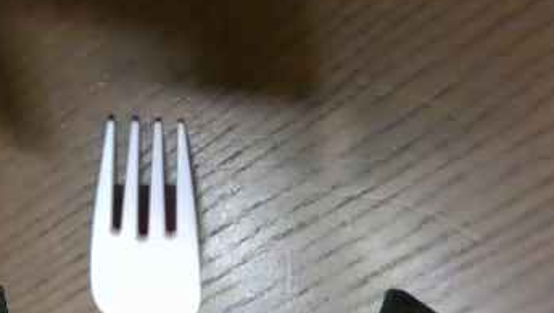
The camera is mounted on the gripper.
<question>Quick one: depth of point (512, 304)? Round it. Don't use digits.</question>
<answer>fourteen centimetres</answer>
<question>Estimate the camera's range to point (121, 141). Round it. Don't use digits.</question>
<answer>eleven centimetres</answer>
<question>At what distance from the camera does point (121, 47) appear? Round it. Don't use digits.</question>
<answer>eleven centimetres</answer>
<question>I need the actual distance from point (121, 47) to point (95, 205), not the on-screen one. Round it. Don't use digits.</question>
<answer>four centimetres</answer>
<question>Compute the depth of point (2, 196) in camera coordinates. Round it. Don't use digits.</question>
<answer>twelve centimetres</answer>
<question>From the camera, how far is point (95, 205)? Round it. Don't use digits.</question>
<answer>twelve centimetres</answer>
